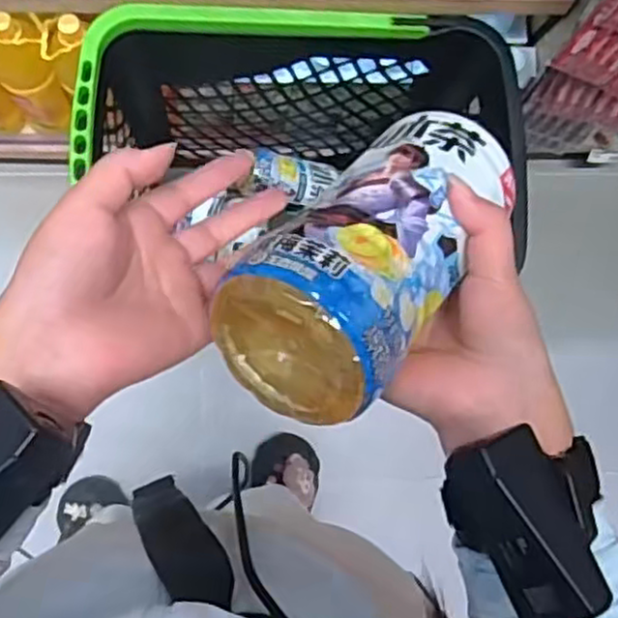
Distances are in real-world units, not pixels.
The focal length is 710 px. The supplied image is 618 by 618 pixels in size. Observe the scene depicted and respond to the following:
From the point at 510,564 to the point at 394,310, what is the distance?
0.345ft

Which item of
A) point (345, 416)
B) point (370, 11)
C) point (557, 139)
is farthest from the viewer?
point (557, 139)

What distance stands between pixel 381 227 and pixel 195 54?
2.615ft

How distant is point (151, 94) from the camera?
1063 mm

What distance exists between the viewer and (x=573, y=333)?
84.02 inches

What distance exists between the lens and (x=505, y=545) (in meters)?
0.262

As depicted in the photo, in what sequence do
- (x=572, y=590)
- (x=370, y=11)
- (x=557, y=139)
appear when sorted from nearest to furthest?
(x=572, y=590) → (x=370, y=11) → (x=557, y=139)

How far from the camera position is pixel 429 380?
1.093ft

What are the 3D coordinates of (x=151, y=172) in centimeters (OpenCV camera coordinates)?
(-7.1, -6.1, 31.5)

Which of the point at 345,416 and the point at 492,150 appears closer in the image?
the point at 345,416

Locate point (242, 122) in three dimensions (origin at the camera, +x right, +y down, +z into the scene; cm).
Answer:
(-11.5, -31.9, 120.9)

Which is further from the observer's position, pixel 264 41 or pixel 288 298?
pixel 264 41

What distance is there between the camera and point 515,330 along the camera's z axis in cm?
33.2

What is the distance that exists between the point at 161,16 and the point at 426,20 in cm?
35.6

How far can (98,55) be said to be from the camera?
2.908 ft

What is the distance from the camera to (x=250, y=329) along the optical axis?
12.66 inches

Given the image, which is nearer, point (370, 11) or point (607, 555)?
point (607, 555)

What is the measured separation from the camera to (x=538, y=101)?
1.089 meters

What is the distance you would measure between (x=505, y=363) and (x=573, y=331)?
1925mm

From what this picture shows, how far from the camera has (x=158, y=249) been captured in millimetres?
333

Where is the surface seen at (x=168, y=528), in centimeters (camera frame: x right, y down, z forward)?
(-7.2, 11.3, 36.2)

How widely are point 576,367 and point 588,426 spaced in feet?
0.570

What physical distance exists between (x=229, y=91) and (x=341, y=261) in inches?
33.97
